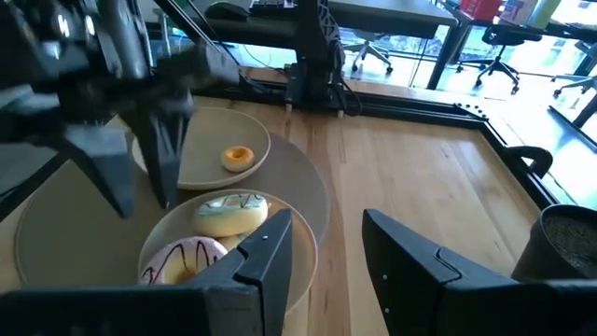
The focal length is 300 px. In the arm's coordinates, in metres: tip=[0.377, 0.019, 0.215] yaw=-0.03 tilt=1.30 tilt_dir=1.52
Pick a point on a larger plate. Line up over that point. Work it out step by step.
Larger plate: at (201, 163)
Spot straight below the gripper: below the image
Error right in the image ≈ -0.148 m
Error up in the image ≈ 0.301 m
Image right, in the arm's axes = (cos(yaw), sin(yaw)) = (cos(-0.03), sin(-0.03)) = (1.000, -0.030)
Image up, in the arm's axes = (-sin(yaw), cos(yaw)) = (0.030, 1.000)
Move = error right × image right + error up × image up = -0.148 × (1.000, -0.030) + 0.301 × (0.030, 1.000) = (-0.139, 0.305) m
Goal = tip + move = (0.377, 0.019) + (-0.139, 0.305) = (0.238, 0.324) m
Distance to move = √((-0.139)² + 0.305²) = 0.335 m
Lined up to begin with (within 0.02 m)? 0.335 ≥ 0.02, so no
